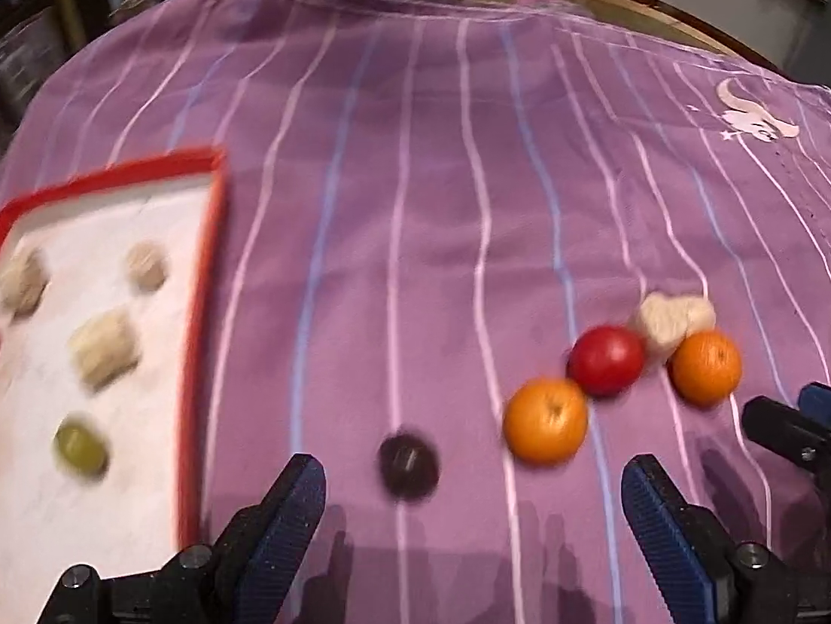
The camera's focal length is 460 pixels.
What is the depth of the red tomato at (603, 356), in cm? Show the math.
Actual span ≈ 3.1 cm
Edges: (581, 335), (632, 383)
Span in pixels = sqrt((632 - 581)^2 + (383 - 335)^2) = 70 px
Depth = focal length * actual span / span in pixels = 460 * 3.1 / 70 = 20.4 cm
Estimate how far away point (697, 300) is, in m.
0.22
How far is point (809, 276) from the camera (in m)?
0.27
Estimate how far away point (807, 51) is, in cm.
117.4
